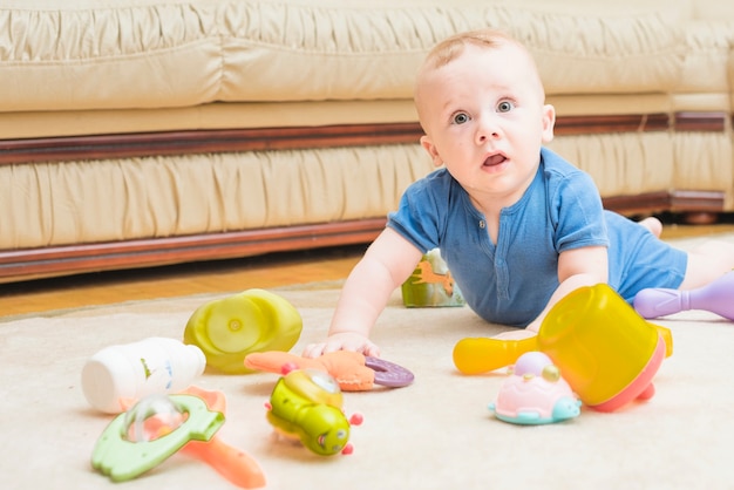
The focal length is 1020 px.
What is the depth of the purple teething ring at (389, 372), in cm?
100.3
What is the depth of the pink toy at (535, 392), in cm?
85.4
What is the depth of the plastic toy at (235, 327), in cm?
107.1
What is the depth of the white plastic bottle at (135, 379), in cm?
89.6
